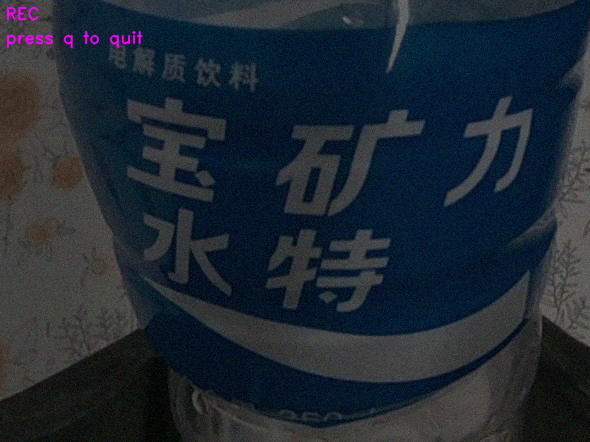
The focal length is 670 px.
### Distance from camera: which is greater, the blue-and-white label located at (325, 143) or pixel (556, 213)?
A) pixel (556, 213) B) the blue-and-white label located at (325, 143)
A)

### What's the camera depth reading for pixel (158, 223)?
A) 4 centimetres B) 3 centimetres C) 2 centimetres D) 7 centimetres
D)

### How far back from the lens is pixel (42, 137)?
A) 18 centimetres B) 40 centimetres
B)

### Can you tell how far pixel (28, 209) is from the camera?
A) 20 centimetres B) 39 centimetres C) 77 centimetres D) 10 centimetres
B)

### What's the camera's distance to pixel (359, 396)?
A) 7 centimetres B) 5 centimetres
A)

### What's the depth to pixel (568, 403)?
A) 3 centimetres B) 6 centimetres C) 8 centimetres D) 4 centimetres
C)

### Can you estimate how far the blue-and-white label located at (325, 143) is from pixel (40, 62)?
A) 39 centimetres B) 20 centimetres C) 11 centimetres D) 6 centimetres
A)

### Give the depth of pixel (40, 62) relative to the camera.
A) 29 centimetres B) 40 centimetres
B)

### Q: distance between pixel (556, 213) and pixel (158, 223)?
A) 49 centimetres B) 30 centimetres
B)

